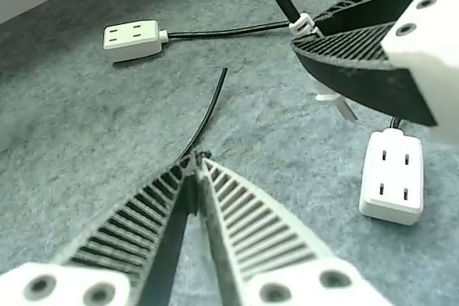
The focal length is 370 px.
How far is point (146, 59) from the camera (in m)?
0.339
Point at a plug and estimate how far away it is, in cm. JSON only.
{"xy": [391, 198], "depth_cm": 20.2}
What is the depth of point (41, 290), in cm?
7.3
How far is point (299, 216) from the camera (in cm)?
22.7
